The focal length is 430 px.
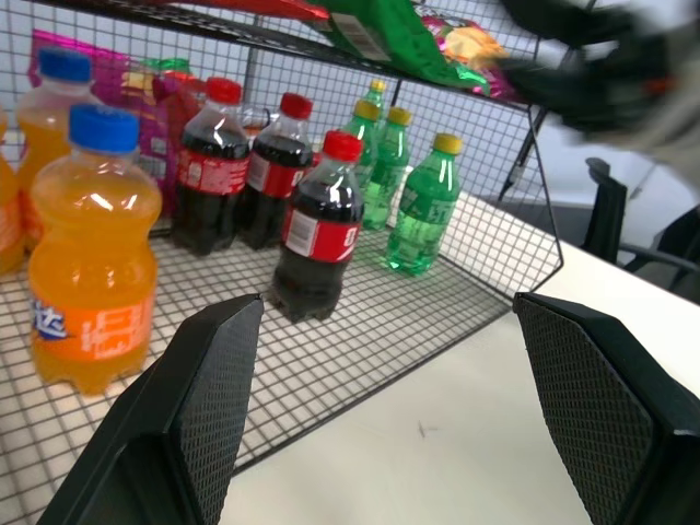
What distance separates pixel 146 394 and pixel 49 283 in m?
0.19

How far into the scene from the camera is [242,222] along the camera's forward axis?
1.388ft

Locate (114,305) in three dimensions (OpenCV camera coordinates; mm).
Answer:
(-122, 20, 221)

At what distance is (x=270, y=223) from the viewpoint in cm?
42.0

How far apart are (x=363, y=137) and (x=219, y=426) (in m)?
0.44

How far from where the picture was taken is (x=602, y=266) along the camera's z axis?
0.73 metres

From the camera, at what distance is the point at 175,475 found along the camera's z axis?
2.38 inches

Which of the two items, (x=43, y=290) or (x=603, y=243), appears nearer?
(x=43, y=290)

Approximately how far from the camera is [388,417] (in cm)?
29.4

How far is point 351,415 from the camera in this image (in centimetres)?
28.6

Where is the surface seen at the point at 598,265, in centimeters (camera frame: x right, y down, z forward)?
(42.7, -0.3, 73.6)

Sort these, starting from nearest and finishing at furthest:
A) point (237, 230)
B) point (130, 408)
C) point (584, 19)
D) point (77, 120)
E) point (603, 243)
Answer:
1. point (130, 408)
2. point (77, 120)
3. point (584, 19)
4. point (237, 230)
5. point (603, 243)

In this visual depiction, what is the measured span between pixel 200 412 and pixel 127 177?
6.96 inches

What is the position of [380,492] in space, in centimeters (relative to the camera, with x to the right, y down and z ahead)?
(1.7, 12.8, 24.3)

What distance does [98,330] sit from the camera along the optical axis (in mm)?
221

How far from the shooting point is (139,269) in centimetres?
22.7

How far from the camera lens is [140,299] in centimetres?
23.1

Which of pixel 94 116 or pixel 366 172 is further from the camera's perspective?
pixel 366 172

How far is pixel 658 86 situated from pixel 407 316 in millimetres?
262

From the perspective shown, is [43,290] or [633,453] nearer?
[633,453]

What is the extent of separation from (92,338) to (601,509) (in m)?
0.23

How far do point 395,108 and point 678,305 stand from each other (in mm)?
540

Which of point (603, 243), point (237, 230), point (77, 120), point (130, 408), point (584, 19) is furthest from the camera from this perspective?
point (603, 243)
